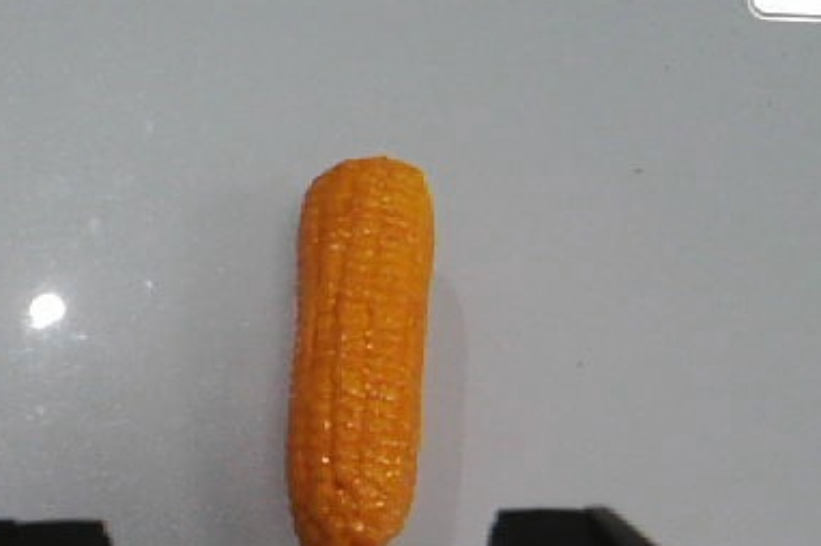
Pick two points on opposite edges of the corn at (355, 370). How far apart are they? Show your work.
Physical size ≈ 3.8 cm
Edges: (294, 367), (423, 374)
Apparent size = √((423 - 294)² + (374 - 367)²) = 129 px
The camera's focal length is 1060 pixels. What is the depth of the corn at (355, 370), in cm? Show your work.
Depth = focal length · physical size / apparent size = 1060 · 3.8 / 129 = 31.2 cm
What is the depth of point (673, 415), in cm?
33.8
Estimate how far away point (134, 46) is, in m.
0.42
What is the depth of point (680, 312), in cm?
35.8
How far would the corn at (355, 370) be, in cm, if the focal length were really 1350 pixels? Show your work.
Depth = focal length · physical size / apparent size = 1350 · 3.8 / 129 = 39.8 cm
